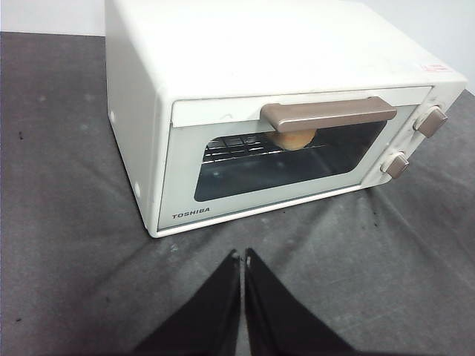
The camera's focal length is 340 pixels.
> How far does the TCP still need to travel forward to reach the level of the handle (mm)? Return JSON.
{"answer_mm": 170}
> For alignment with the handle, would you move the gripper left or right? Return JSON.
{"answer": "right"}
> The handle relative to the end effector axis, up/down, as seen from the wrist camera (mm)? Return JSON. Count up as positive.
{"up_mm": 23}
